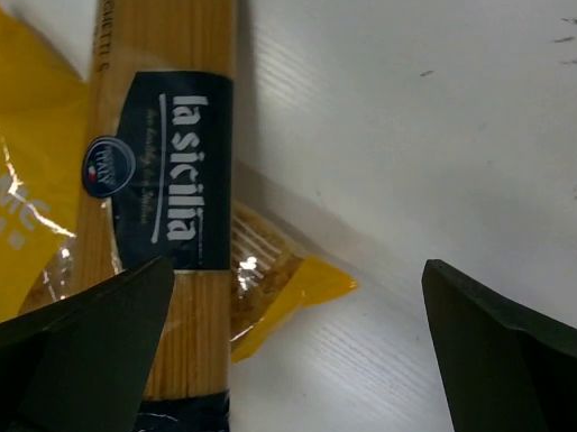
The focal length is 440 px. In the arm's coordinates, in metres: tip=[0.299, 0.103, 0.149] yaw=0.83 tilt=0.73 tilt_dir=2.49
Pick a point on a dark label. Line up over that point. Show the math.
Dark label: at (172, 208)
Where the gripper would land: (322, 211)
Offset right in the image ≈ -0.071 m
Offset up in the image ≈ 0.010 m
Image right, in the arm's axes = (cos(yaw), sin(yaw)) = (cos(0.83), sin(0.83)) = (0.675, 0.738)
Image up, in the arm's axes = (-sin(yaw), cos(yaw)) = (-0.738, 0.675)
Move = offset right × image right + offset up × image up = -0.071 × (0.675, 0.738) + 0.010 × (-0.738, 0.675) = (-0.055, -0.046) m
New position = tip + move = (0.299, 0.103) + (-0.055, -0.046) = (0.244, 0.057) m
Length of the move = √((-0.055)² + (-0.046)²) = 0.072 m
Lined up before the move (within 0.02 m)? 0.072 ≥ 0.02, so no
